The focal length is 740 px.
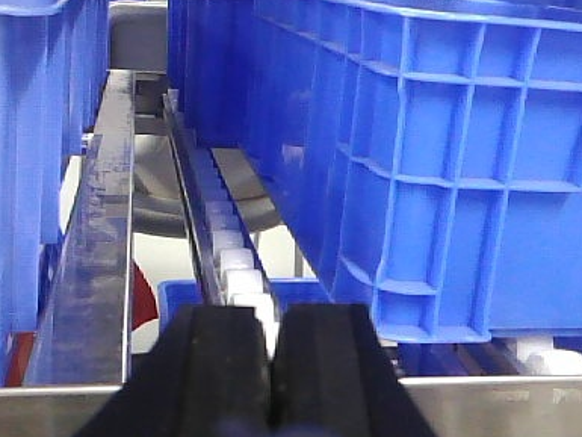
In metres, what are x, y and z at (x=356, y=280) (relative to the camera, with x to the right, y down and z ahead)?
(0.032, 0.030, 0.373)

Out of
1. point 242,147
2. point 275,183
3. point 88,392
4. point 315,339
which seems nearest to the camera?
point 315,339

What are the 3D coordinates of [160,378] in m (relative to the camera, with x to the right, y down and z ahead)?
(-0.016, 0.019, 0.092)

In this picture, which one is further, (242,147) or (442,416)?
(242,147)

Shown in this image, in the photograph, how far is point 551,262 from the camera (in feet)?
1.218

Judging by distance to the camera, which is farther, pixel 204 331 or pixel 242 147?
pixel 242 147

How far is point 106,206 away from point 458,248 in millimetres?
220

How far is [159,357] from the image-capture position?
0.317 feet

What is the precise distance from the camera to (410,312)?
1.198ft

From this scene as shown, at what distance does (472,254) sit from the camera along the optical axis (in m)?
0.355

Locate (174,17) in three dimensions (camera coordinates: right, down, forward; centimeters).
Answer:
(-13.7, -23.6, 85.5)

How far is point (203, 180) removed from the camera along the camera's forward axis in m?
0.628

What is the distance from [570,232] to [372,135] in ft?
0.349

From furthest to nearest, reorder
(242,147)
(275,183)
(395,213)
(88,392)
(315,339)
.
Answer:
(242,147) > (275,183) > (395,213) > (88,392) > (315,339)

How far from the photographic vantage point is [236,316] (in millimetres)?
108

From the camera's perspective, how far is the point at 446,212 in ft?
1.131

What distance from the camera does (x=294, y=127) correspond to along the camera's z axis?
1.681 ft

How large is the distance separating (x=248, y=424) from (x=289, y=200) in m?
0.441

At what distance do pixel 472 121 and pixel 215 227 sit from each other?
233 millimetres

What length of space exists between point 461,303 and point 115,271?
6.67 inches

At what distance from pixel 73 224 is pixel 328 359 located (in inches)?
14.03

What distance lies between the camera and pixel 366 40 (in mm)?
350

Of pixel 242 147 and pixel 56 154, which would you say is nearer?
pixel 56 154
